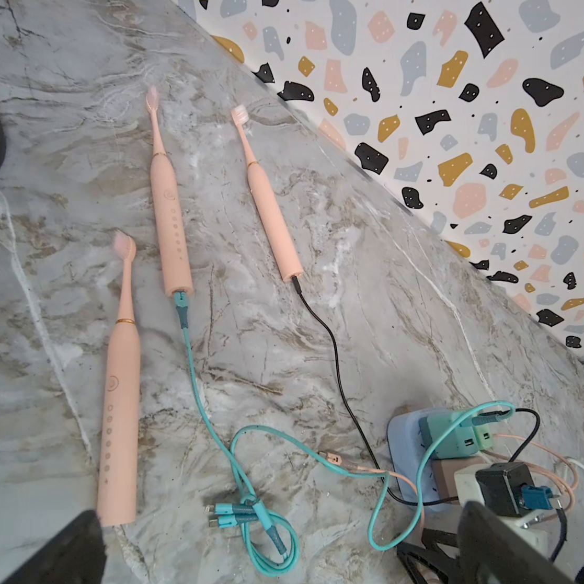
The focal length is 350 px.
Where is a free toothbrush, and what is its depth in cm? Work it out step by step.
Pixel: (119, 425)
Edge pixels: (115, 524), (128, 235)
Apparent size = √((128 - 115)² + (524 - 235)²) = 289 px
Real size ≈ 20.4 cm
Distance from the camera = focal length × real size / apparent size = 350 × 20.4 / 289 = 24.7 cm
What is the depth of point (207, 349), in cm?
32.2
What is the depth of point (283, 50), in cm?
48.7
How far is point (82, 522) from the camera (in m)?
0.086
